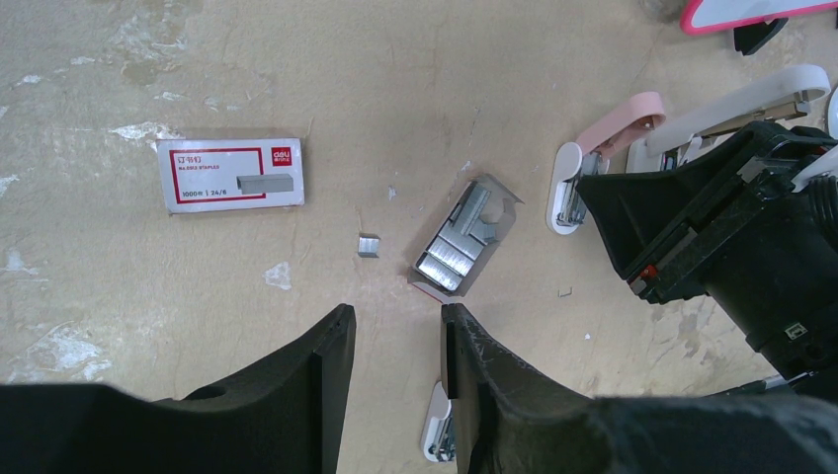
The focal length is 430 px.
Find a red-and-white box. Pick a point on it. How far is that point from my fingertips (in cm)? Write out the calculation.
Where the fingertips would meet: at (403, 313), depth ~ 14.8 cm
Red-and-white box: at (222, 175), depth ~ 21.8 cm
Forward = object depth - fingertip depth = 21.8 - 14.8 = 7.0 cm
Right of the fingertips ~ -9.7 cm
Down from the fingertips ~ -5.9 cm
Straight-line distance = sqrt(forward**2 + right**2 + down**2) = sqrt(7.0**2 + (-9.7)**2 + (-5.9)**2) = 13.3 cm
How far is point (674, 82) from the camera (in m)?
0.336
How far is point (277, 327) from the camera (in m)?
0.260
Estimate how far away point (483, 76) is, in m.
0.276
